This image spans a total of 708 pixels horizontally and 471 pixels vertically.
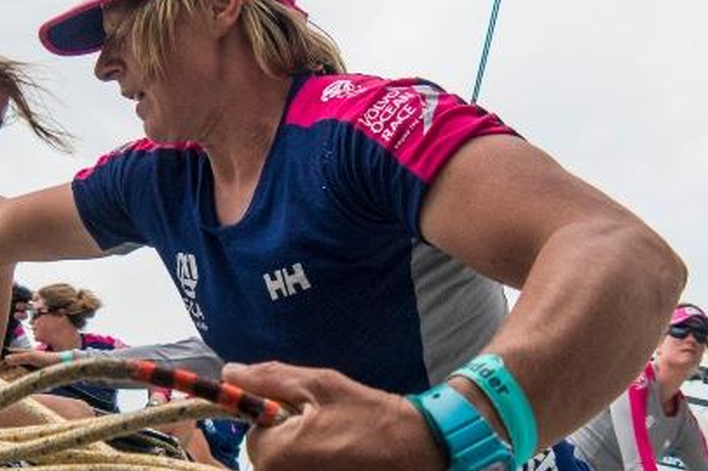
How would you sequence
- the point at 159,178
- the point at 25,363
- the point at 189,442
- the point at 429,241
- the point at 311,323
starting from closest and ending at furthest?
1. the point at 429,241
2. the point at 311,323
3. the point at 159,178
4. the point at 25,363
5. the point at 189,442

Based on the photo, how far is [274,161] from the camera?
57.3 inches

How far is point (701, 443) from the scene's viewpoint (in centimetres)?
550

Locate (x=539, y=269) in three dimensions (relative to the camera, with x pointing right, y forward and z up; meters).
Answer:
(0.17, 0.93, -0.03)

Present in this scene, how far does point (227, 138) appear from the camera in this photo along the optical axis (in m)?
1.60

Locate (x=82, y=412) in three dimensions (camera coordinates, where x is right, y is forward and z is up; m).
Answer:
(-0.80, 2.95, -0.52)

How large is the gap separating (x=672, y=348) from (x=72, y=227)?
3.96 metres

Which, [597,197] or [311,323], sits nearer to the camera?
[597,197]

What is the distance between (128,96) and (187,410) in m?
0.98

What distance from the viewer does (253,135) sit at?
1584mm

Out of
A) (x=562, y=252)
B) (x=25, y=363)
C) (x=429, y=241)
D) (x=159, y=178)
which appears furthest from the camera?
(x=25, y=363)

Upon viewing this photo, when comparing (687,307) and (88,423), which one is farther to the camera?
(687,307)

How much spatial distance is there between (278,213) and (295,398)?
66 centimetres

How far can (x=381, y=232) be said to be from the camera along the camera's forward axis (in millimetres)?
1339

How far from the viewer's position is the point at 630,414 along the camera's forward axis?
15.1 ft

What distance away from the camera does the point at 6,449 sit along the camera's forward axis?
109 cm

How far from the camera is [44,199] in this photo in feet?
6.34

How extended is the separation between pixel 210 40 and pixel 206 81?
7cm

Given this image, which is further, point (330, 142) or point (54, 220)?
point (54, 220)

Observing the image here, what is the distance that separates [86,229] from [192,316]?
333 millimetres

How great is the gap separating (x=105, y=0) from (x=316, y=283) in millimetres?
640

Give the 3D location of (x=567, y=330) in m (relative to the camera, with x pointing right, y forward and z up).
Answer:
(0.18, 0.87, -0.08)

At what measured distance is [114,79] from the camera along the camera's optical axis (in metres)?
1.71
